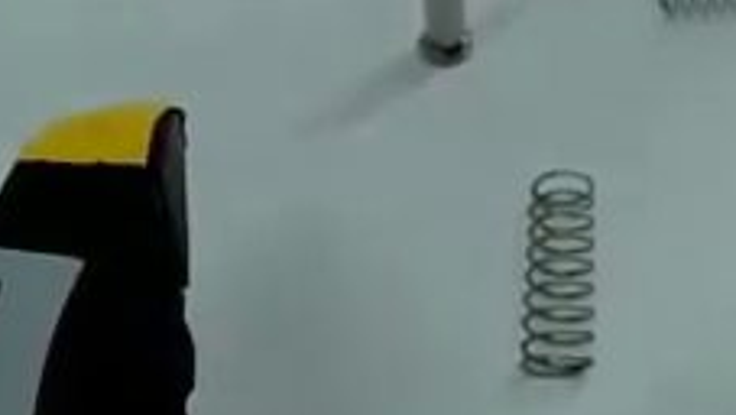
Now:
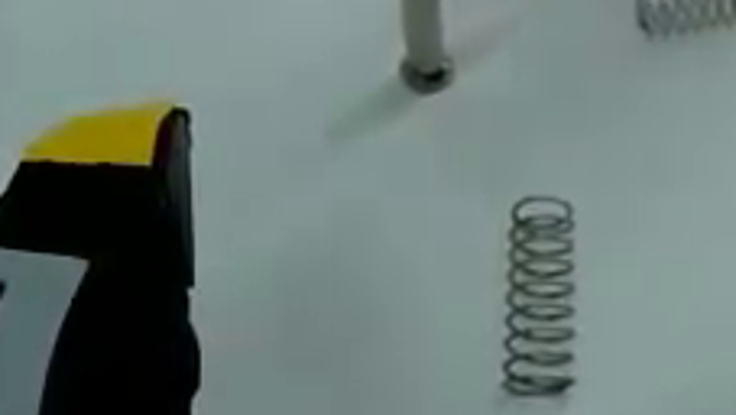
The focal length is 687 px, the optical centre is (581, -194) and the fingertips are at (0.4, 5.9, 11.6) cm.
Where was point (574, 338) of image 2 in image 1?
[593, 318]
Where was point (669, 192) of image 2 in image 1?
[689, 172]
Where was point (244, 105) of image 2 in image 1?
[253, 84]
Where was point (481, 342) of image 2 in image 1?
[497, 322]
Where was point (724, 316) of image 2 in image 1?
out of view
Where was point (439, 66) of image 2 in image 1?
[458, 40]
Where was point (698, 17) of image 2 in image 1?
out of view
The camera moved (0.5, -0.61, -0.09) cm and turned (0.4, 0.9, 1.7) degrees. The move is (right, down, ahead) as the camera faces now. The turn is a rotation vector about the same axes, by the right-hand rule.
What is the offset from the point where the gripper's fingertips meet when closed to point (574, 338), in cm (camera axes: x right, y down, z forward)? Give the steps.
In image 1: (593, 318)
Lens distortion: too large to triangulate
Estimated depth ≈ 12.4 cm
Right of the camera ≈ -0.2 cm
Down from the camera ≈ 12.4 cm
Offset = (right, down, depth) - fingertips = (-0.2, 12.4, 12.4) - (0.4, 5.9, 11.6) = (-0.6, 6.5, 0.8) cm
Between the fingers? no
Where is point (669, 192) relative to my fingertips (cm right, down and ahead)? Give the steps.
In image 1: (689, 172)
Lens distortion: too large to triangulate
Estimated depth ≈ 16.6 cm
Right of the camera ≈ 2.4 cm
Down from the camera ≈ 10.6 cm
Offset = (right, down, depth) - fingertips = (2.4, 10.6, 16.6) - (0.4, 5.9, 11.6) = (2.0, 4.7, 5.0) cm
Between the fingers? no
